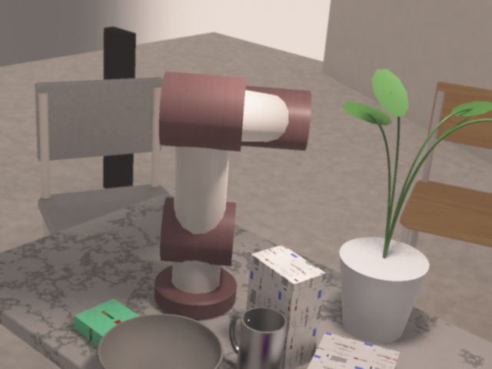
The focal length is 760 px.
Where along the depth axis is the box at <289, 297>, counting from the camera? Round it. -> 1.12 m.
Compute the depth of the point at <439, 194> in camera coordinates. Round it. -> 2.82 m.
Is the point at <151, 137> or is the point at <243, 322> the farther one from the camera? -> The point at <151, 137>.
